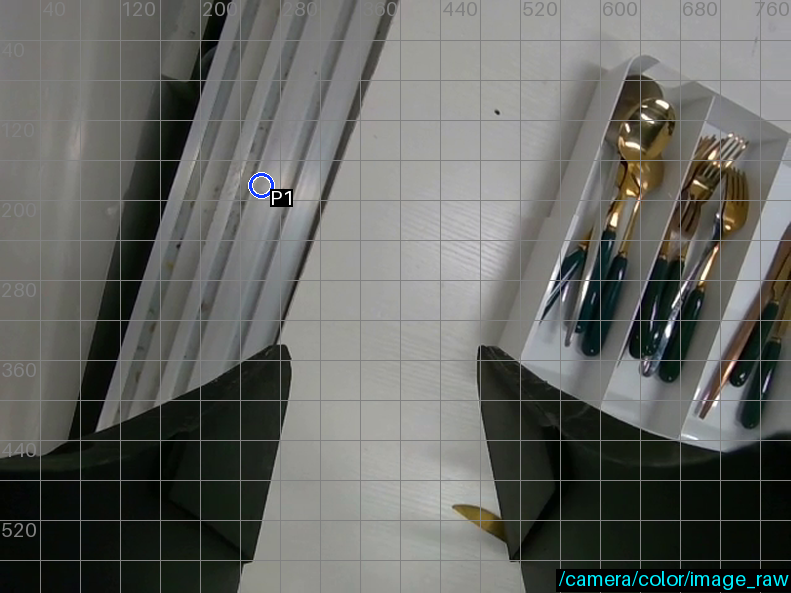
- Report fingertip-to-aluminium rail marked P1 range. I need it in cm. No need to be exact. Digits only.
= 24
